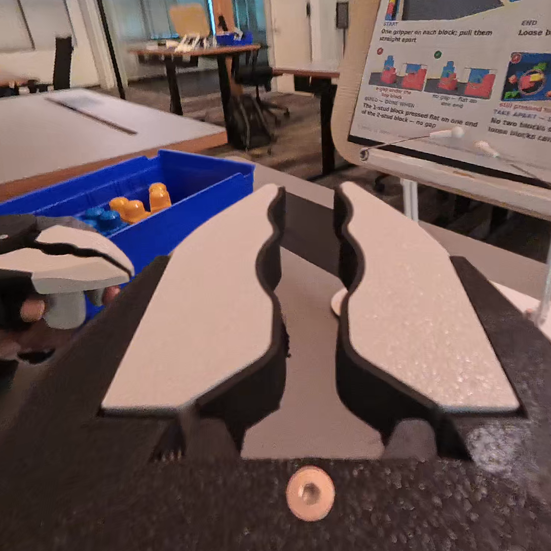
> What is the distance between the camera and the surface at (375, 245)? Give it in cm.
9.6
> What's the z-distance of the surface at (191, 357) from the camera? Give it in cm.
7.5
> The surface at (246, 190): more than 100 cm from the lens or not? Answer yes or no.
no
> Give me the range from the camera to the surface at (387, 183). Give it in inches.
100.0
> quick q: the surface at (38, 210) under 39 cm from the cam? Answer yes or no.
no
